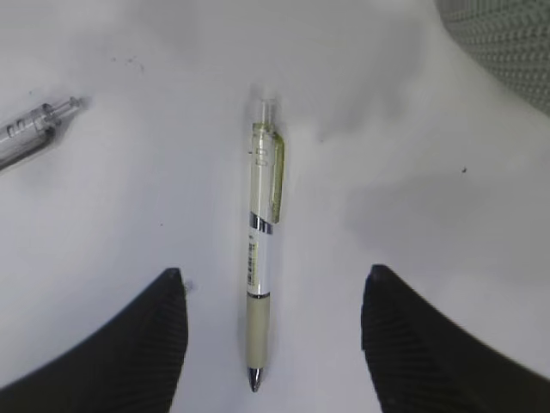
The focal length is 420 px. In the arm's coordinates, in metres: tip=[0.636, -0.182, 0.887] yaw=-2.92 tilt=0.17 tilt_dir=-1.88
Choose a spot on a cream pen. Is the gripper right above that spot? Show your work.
Cream pen: pixel (262, 258)
Going straight down, the gripper lands at: (253, 191)
Offset right in the picture ≈ 0.003 m
Offset up in the picture ≈ -0.032 m
Picture right, in the arm's axes = (cos(yaw), sin(yaw)) = (cos(-2.92), sin(-2.92)) = (-0.976, -0.220)
Picture up, in the arm's axes = (-sin(yaw), cos(yaw)) = (0.220, -0.976)
Move = offset right · picture right + offset up · picture up = 0.003 · (-0.976, -0.220) + (-0.032) · (0.220, -0.976) = (-0.010, 0.031) m
Goal = tip + move = (0.636, -0.182) + (-0.010, 0.031) = (0.626, -0.151) m
Distance to move = √((-0.010)² + 0.031²) = 0.033 m
Lined up (within 0.02 m)? 0.033 ≥ 0.02, so no
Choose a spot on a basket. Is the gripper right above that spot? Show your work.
Basket: pixel (506, 42)
Going straight down, the gripper lands at: (253, 191)
Offset right in the picture ≈ 0.090 m
Offset up in the picture ≈ 0.067 m
Picture right, in the arm's axes = (cos(yaw), sin(yaw)) = (cos(-2.92), sin(-2.92)) = (-0.976, -0.220)
Picture up, in the arm's axes = (-sin(yaw), cos(yaw)) = (0.220, -0.976)
Move = offset right · picture right + offset up · picture up = 0.090 · (-0.976, -0.220) + 0.067 · (0.220, -0.976) = (-0.073, -0.085) m
Goal = tip + move = (0.636, -0.182) + (-0.073, -0.085) = (0.563, -0.267) m
Distance to move = √((-0.073)² + (-0.085)²) = 0.112 m
Lined up (within 0.02 m)? 0.112 ≥ 0.02, so no
